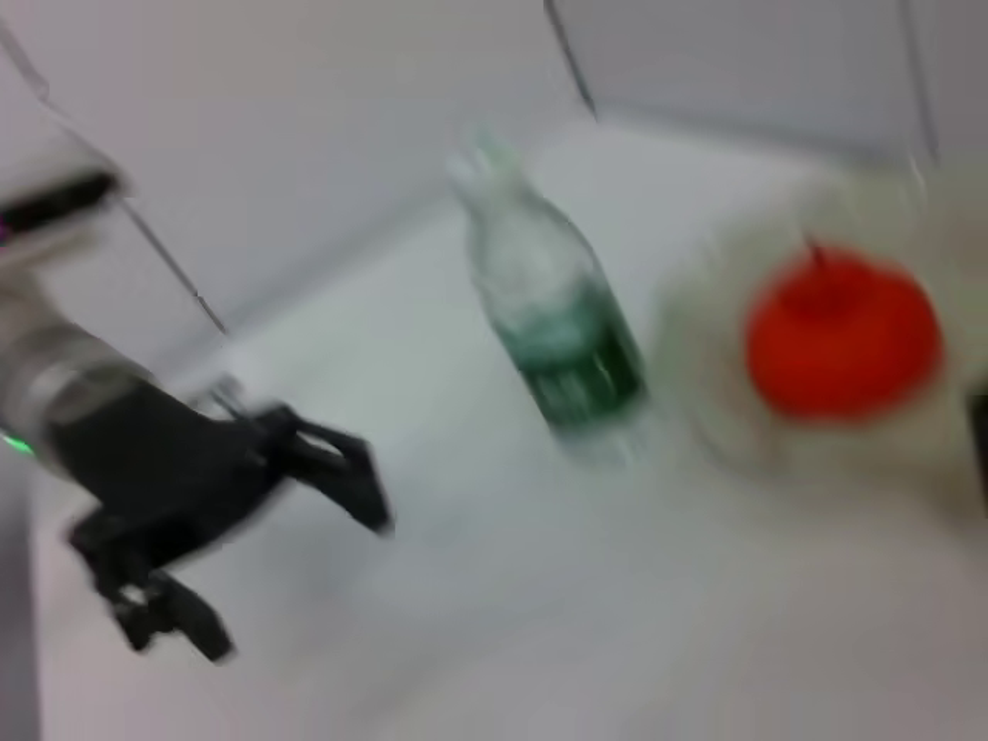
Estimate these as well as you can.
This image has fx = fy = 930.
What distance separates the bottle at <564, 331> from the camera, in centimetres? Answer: around 43.8 centimetres
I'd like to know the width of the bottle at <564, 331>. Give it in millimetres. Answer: around 60 millimetres
